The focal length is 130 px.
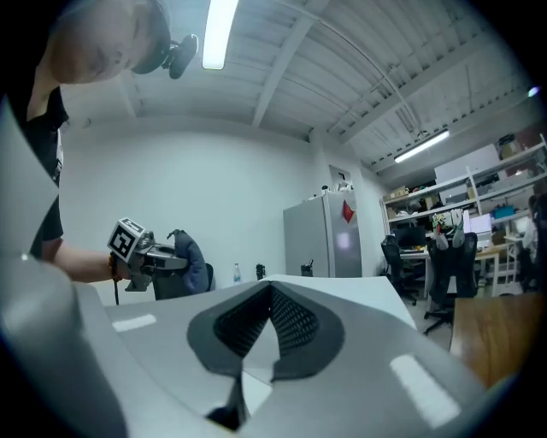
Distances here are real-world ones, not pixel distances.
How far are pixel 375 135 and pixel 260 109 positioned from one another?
85.55 inches

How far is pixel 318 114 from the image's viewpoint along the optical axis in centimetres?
156.7

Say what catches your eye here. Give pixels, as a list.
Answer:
- cloth (188, 257)

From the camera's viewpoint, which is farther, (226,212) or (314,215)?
(226,212)

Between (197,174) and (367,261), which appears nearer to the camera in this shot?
(197,174)

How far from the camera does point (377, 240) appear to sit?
2138mm

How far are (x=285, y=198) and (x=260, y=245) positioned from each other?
0.63 metres

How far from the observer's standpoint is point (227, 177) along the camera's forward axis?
1303mm

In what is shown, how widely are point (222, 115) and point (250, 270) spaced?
6.541 feet

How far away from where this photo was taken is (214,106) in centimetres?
132.2

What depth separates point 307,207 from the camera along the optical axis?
106.3cm

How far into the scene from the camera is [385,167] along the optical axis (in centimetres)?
245.3

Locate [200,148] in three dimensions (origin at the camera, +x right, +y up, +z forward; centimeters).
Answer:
(-82.0, 77.6, 124.3)

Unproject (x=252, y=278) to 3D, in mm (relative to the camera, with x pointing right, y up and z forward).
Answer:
(-202, -608, 1195)

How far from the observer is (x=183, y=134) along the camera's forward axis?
3.891 ft

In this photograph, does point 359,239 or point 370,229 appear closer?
point 359,239

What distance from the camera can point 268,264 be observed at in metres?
1.28

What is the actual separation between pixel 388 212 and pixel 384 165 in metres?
1.18
